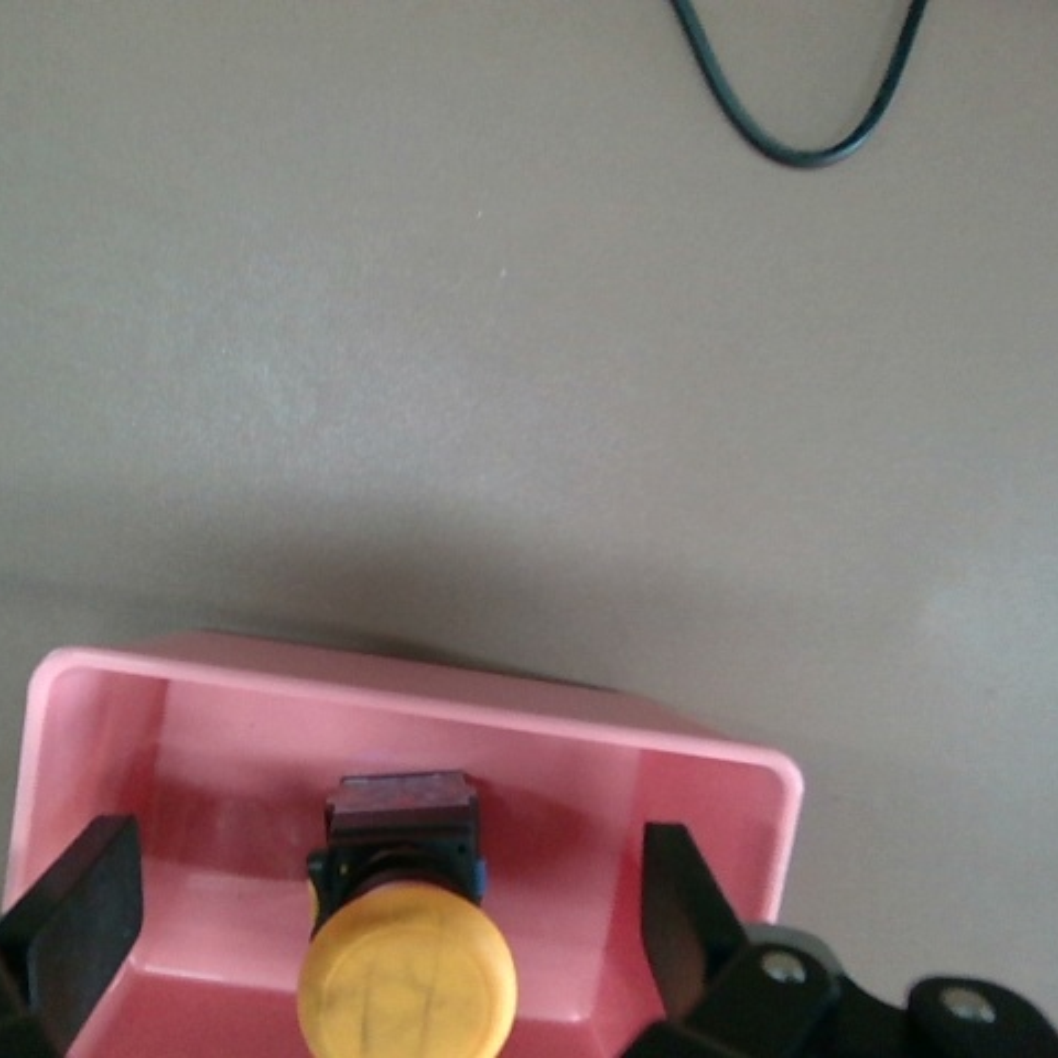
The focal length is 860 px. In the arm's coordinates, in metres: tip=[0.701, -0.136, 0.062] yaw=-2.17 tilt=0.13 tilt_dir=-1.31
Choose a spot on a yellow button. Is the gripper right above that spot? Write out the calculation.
Yellow button: pixel (408, 970)
Going straight down, the gripper lands at: (393, 754)
Offset right in the picture ≈ 0.001 m
Offset up in the picture ≈ -0.016 m
Picture right, in the arm's axes = (cos(yaw), sin(yaw)) = (cos(-2.17), sin(-2.17)) = (-0.564, -0.826)
Picture up, in the arm's axes = (-sin(yaw), cos(yaw)) = (0.826, -0.564)
Move = offset right × picture right + offset up × picture up = 0.001 × (-0.564, -0.826) + (-0.016) × (0.826, -0.564) = (-0.014, 0.008) m
Target = tip + move = (0.701, -0.136) + (-0.014, 0.008) = (0.687, -0.128) m
Length of the move = √((-0.014)² + 0.008²) = 0.016 m
Lined up (within 0.02 m)? 0.016 < 0.02, so yes
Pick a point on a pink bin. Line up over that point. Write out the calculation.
Pink bin: pixel (212, 737)
Going straight down, the gripper lands at: (393, 754)
Offset right in the picture ≈ -0.046 m
Offset up in the picture ≈ 0.006 m
Picture right, in the arm's axes = (cos(yaw), sin(yaw)) = (cos(-2.17), sin(-2.17)) = (-0.564, -0.826)
Picture up, in the arm's axes = (-sin(yaw), cos(yaw)) = (0.826, -0.564)
Move = offset right × picture right + offset up × picture up = -0.046 × (-0.564, -0.826) + 0.006 × (0.826, -0.564) = (0.031, 0.035) m
Target = tip + move = (0.701, -0.136) + (0.031, 0.035) = (0.732, -0.101) m
Length of the move = √(0.031² + 0.035²) = 0.047 m
Lined up before the move (within 0.02 m)? 0.047 ≥ 0.02, so no
